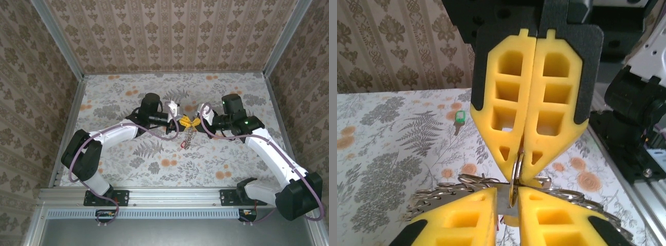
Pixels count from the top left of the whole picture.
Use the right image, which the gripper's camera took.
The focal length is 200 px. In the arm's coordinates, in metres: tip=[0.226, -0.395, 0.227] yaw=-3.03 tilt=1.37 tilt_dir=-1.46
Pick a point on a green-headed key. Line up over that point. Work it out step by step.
Green-headed key: pixel (460, 117)
Going straight down, the gripper lands at: (506, 196)
Error right in the picture ≈ -0.114 m
Error up in the picture ≈ 0.341 m
Picture right, in the arm's axes = (cos(yaw), sin(yaw)) = (cos(-3.03), sin(-3.03)) = (-0.994, -0.111)
Picture up, in the arm's axes = (-sin(yaw), cos(yaw)) = (0.111, -0.994)
Move = error right × picture right + error up × picture up = -0.114 × (-0.994, -0.111) + 0.341 × (0.111, -0.994) = (0.151, -0.326) m
New position = tip + move = (0.226, -0.395) + (0.151, -0.326) = (0.377, -0.721) m
Distance to move = √(0.151² + (-0.326)²) = 0.359 m
Lined up to begin with (within 0.02 m)? 0.359 ≥ 0.02, so no
